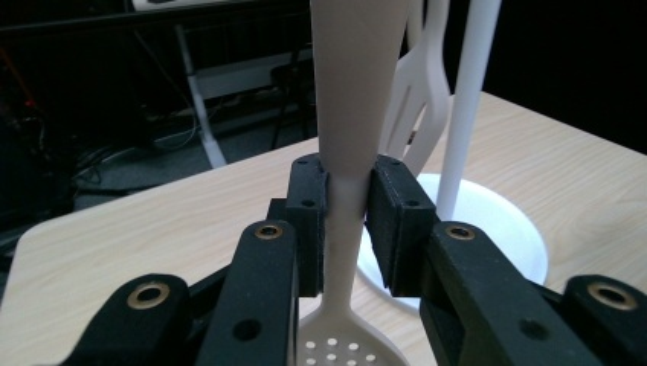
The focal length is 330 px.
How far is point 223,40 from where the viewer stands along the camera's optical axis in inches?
67.34

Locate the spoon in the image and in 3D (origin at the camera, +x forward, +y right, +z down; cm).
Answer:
[347, 115], at (8.3, 0.6, -1.7)

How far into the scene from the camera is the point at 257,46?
1787 millimetres

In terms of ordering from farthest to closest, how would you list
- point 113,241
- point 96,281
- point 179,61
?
point 179,61 → point 113,241 → point 96,281

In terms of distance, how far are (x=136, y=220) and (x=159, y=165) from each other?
4.462 feet

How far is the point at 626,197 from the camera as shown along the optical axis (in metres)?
0.413

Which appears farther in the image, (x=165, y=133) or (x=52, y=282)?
(x=165, y=133)

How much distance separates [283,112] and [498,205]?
3.790 ft

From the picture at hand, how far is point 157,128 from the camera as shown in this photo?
6.327 ft

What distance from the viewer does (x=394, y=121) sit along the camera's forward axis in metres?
0.260

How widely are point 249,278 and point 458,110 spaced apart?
0.259 m

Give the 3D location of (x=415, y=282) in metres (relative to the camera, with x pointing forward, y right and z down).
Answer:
(0.086, 0.024, 0.026)

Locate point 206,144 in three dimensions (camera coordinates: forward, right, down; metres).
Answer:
(1.708, -0.601, -0.203)

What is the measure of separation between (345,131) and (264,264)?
41 mm

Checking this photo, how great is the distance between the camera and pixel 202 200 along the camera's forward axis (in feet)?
1.437

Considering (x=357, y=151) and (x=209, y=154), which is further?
(x=209, y=154)

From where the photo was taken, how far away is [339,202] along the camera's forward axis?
0.340 ft

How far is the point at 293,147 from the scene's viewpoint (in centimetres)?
53.8
